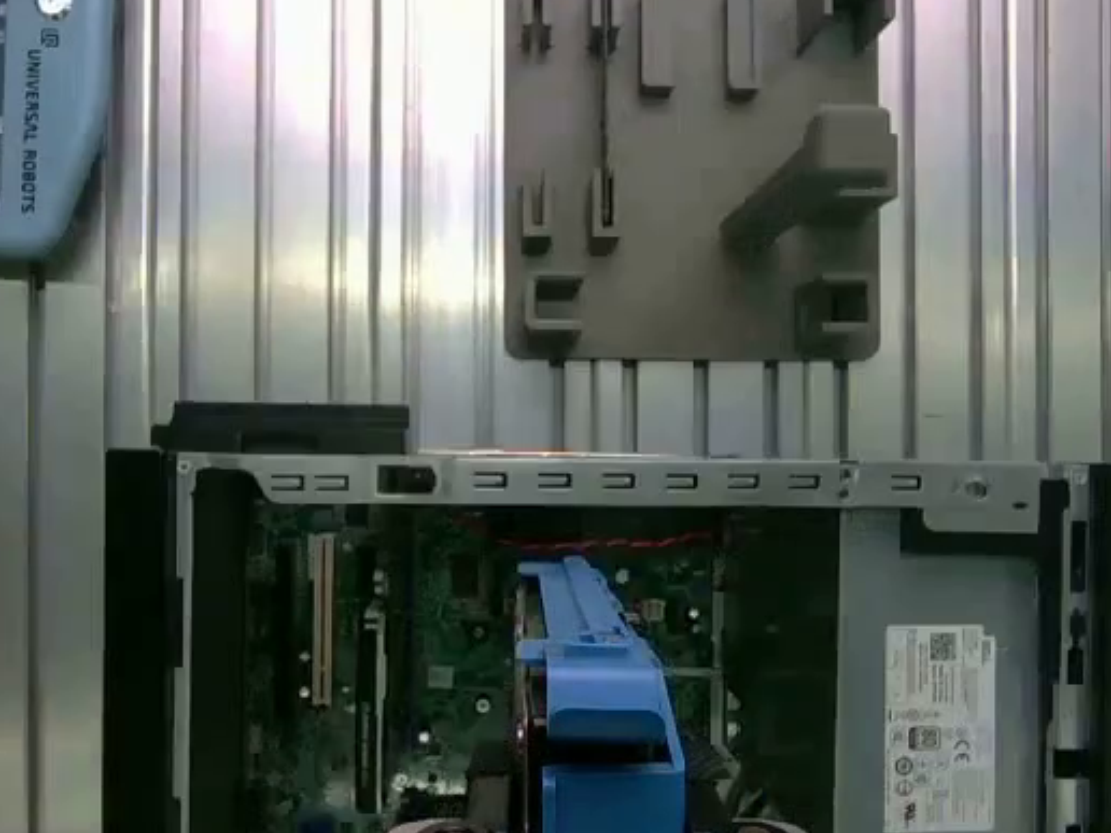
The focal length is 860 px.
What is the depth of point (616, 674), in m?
0.135
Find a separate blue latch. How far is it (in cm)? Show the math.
Position in the image: (612, 765)
Endpoints: (543, 760), (678, 748)
Apparent size = sqrt((678 - 543)^2 + (760 - 748)^2) = 136 px
Actual size: about 2.1 cm
Depth = focal length * actual size / apparent size = 860 * 2.1 / 136 = 13.3 cm
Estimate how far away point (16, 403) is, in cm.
45.4
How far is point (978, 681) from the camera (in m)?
0.319
